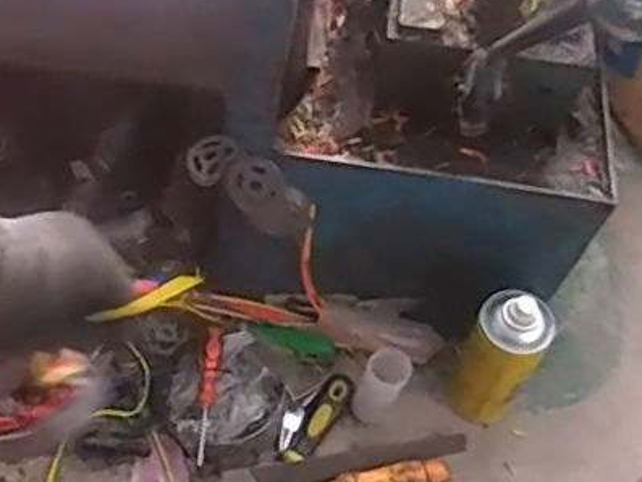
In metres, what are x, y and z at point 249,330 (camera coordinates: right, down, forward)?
(-0.074, 0.091, 0.905)

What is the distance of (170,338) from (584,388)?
42.9 centimetres

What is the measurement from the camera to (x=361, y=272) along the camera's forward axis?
0.893 m

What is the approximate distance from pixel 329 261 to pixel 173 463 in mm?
248

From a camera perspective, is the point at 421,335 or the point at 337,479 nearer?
the point at 337,479

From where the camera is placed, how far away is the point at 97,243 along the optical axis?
491 mm

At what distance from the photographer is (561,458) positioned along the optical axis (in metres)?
0.909

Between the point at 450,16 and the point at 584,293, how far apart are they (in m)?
0.427

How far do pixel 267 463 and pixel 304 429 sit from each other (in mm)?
51

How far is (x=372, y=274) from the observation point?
893 millimetres

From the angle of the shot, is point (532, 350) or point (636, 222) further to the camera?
point (636, 222)

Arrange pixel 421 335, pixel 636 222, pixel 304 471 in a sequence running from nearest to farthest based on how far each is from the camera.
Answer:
pixel 304 471
pixel 421 335
pixel 636 222

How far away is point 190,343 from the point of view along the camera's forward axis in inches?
34.56

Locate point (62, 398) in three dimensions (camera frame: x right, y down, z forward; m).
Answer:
(-0.187, 0.114, 0.629)

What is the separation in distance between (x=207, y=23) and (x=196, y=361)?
13.56 inches

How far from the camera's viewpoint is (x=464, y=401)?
0.877 m

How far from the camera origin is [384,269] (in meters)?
0.887

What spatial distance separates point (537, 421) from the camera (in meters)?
0.932

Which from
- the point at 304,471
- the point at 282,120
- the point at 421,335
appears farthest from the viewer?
the point at 421,335

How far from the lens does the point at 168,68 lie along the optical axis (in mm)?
677

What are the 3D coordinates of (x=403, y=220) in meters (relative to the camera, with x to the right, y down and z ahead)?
(0.071, -0.017, 0.824)

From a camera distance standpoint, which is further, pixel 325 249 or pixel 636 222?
pixel 636 222

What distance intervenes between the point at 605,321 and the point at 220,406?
437mm
